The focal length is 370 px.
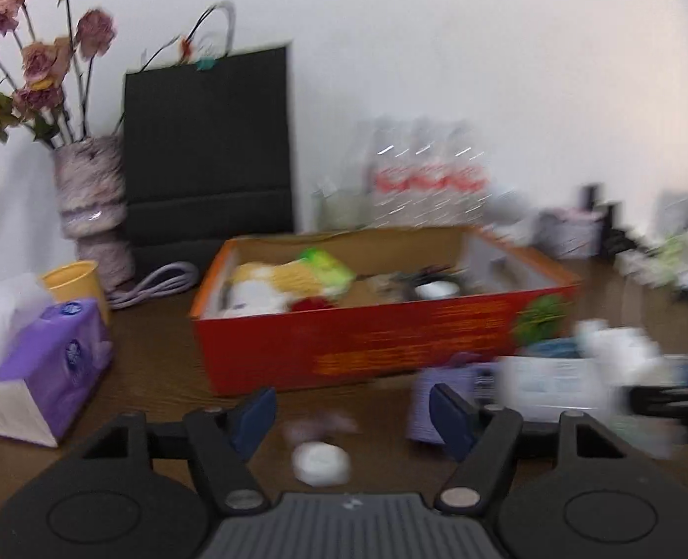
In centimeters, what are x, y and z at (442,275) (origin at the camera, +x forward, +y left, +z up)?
(46.0, -12.4, 0.6)

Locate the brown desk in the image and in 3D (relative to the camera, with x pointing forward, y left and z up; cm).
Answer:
(158, 365), at (31.1, 17.6, -7.8)

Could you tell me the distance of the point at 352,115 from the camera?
55.1 centimetres

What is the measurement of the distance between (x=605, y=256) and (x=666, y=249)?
0.424ft

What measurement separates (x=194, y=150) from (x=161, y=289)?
0.19m

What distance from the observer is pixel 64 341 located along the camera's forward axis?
23.3 centimetres

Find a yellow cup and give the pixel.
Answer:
[71, 278]

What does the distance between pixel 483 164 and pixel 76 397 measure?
658 mm

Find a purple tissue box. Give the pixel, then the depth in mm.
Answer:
(41,365), 199 mm

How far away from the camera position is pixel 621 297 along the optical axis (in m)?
0.43

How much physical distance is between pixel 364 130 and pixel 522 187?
30.7cm

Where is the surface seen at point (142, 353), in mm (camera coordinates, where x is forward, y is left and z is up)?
(330, 205, -72)

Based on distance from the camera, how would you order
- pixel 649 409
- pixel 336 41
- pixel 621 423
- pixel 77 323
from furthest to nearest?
pixel 336 41
pixel 77 323
pixel 621 423
pixel 649 409

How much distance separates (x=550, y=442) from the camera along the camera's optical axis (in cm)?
7.8

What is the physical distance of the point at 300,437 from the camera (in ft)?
0.76

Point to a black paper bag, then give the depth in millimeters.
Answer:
(210, 142), 446 millimeters

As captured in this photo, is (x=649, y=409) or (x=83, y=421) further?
(x=83, y=421)

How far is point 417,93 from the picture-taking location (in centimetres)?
54.4

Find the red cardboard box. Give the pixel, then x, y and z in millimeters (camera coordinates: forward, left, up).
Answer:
[356,350], at (270, -9, -52)

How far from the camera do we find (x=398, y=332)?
27.1 cm

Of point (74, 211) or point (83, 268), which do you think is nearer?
point (83, 268)

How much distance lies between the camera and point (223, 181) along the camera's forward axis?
0.46m
